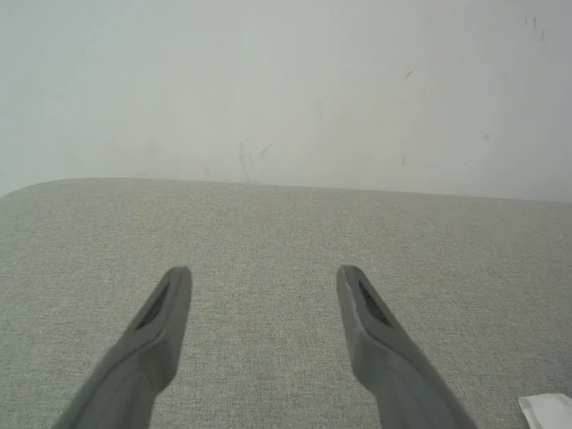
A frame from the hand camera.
Pixel (x=4, y=279) — depth? [metres] Leave out the unit. Answer: 0.284
Pixel (x=436, y=253) — depth? [metres] Leave out the unit. Answer: 0.332
Pixel (x=513, y=336) — depth? [metres] Leave out the unit. Answer: 0.249
Pixel (x=570, y=48) — depth? [metres] Leave out the unit. Answer: 0.544
Pixel (x=315, y=61) — depth? [metres] Leave out the unit. Answer: 0.541
Pixel (x=366, y=325) — depth? [metres] Leave out the unit. Answer: 0.081
